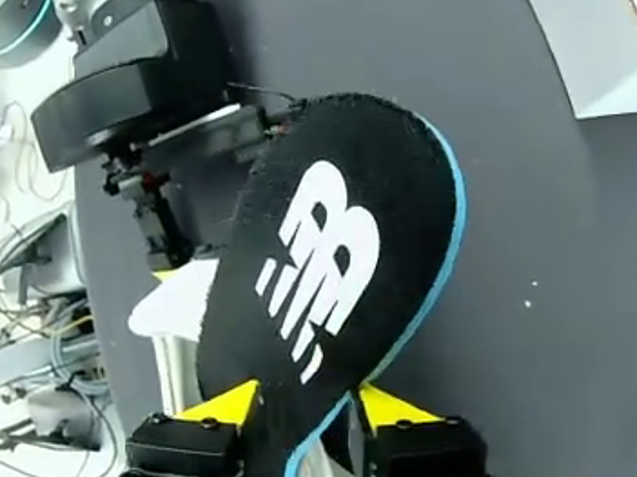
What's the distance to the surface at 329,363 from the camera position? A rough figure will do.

10 cm

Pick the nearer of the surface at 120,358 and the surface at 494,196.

the surface at 494,196

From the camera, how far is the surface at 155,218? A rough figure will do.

23 cm

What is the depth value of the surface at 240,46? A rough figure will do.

26 cm

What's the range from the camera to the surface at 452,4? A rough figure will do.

22 cm

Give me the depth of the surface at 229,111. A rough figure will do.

17 cm

